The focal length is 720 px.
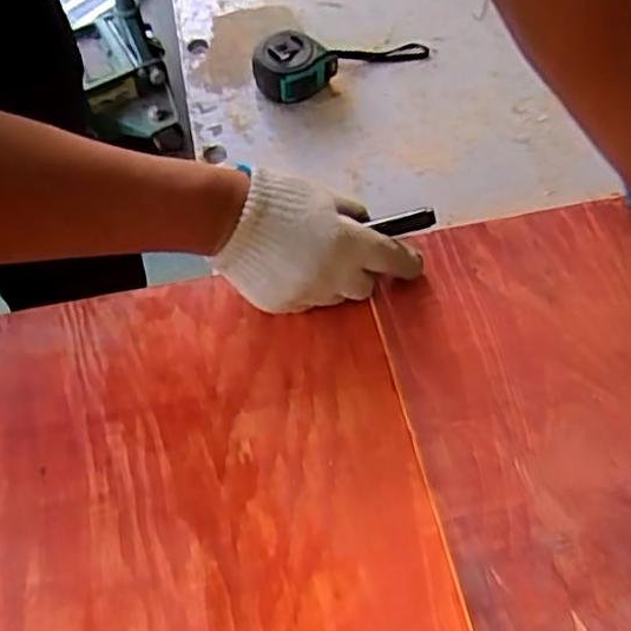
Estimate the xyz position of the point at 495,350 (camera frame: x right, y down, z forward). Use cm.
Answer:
(13.4, 2.7, 54.2)

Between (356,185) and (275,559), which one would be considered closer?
(275,559)

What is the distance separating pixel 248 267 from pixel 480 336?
0.18 meters

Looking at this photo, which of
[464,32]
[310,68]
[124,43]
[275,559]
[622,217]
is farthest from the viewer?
[124,43]

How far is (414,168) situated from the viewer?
667mm

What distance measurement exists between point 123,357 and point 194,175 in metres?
0.15

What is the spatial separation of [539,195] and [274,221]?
0.28 m

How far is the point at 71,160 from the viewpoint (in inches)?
17.07

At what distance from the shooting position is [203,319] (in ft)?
1.83

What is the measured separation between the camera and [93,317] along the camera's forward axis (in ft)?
1.82

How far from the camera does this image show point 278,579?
46.3cm

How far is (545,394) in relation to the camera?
524 millimetres

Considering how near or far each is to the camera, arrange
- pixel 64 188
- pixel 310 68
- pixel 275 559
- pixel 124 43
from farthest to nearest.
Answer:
1. pixel 124 43
2. pixel 310 68
3. pixel 275 559
4. pixel 64 188

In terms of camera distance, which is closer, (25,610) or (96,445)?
(25,610)

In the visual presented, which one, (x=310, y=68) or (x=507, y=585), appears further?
(x=310, y=68)

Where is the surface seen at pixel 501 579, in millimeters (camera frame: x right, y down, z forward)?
(118, 168, 459)

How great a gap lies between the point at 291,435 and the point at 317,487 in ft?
0.14

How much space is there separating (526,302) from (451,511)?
0.585ft

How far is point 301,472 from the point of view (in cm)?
50.1

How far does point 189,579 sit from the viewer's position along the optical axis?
18.12 inches

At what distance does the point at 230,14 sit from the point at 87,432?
0.48m

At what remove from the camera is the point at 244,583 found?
461 millimetres

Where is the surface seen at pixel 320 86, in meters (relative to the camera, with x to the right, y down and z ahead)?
(0.004, -0.221, 0.703)
